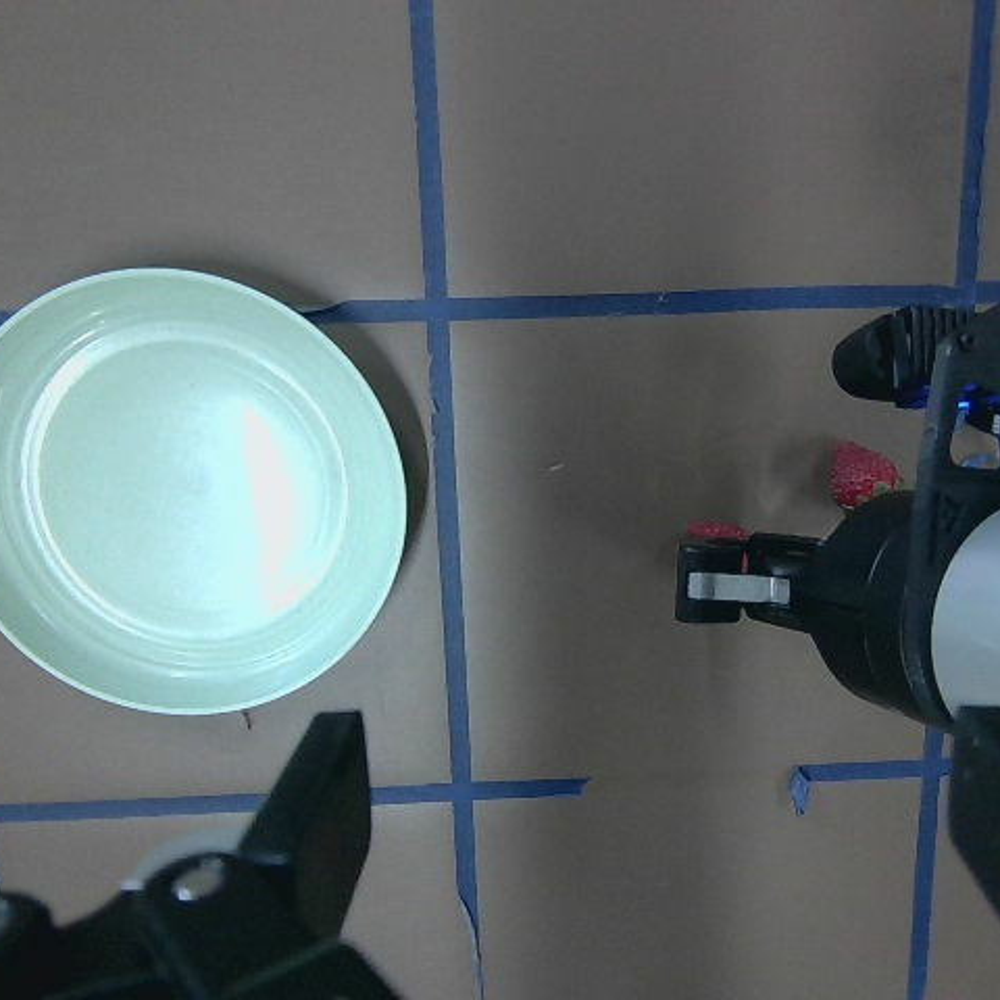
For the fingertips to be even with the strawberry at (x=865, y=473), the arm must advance 10.9 inches.
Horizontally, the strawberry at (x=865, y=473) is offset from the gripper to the right.
